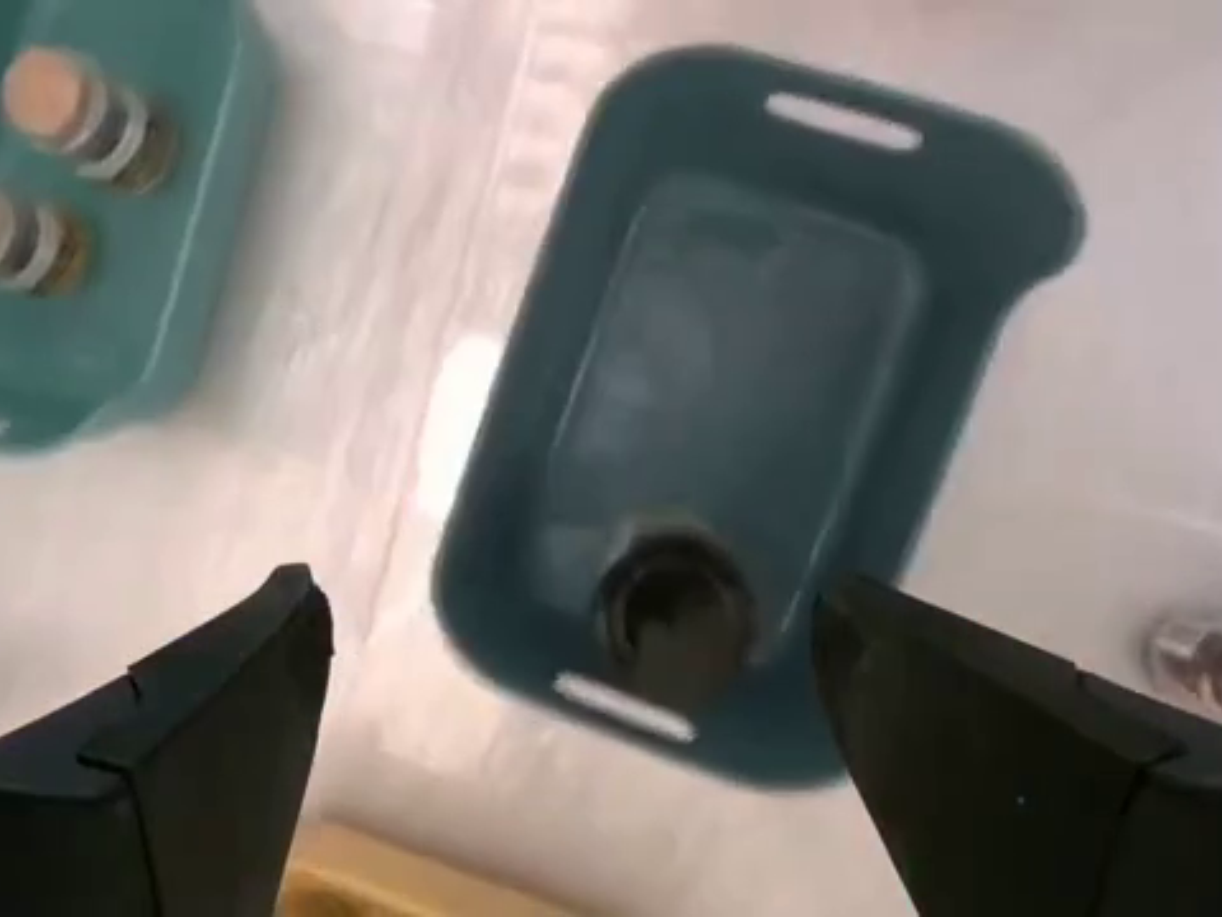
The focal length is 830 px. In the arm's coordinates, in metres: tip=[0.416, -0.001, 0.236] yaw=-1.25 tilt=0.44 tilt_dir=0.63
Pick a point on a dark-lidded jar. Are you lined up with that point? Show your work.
Dark-lidded jar: pixel (675, 604)
Spot straight below the gripper: (599, 555)
Offset right in the image ≈ 0.022 m
Offset up in the image ≈ -0.009 m
Image right, in the arm's axes = (cos(yaw), sin(yaw)) = (cos(-1.25), sin(-1.25)) = (0.315, -0.949)
Image up, in the arm's axes = (-sin(yaw), cos(yaw)) = (0.949, 0.315)
Move = offset right × image right + offset up × image up = 0.022 × (0.315, -0.949) + (-0.009) × (0.949, 0.315) = (-0.002, -0.024) m
Goal = tip + move = (0.416, -0.001) + (-0.002, -0.024) = (0.414, -0.025) m
Distance to move = √((-0.002)² + (-0.024)²) = 0.024 m
Lined up (within 0.02 m)? 0.024 ≥ 0.02, so no
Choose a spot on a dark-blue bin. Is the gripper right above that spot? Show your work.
Dark-blue bin: pixel (793, 383)
Spot straight below the gripper: (599, 555)
Offset right in the image ≈ 0.074 m
Offset up in the image ≈ 0.065 m
Image right, in the arm's axes = (cos(yaw), sin(yaw)) = (cos(-1.25), sin(-1.25)) = (0.315, -0.949)
Image up, in the arm's axes = (-sin(yaw), cos(yaw)) = (0.949, 0.315)
Move = offset right × image right + offset up × image up = 0.074 × (0.315, -0.949) + 0.065 × (0.949, 0.315) = (0.085, -0.050) m
Goal = tip + move = (0.416, -0.001) + (0.085, -0.050) = (0.501, -0.051) m
Distance to move = √(0.085² + (-0.050)²) = 0.099 m
Lined up (within 0.02 m)? 0.099 ≥ 0.02, so no
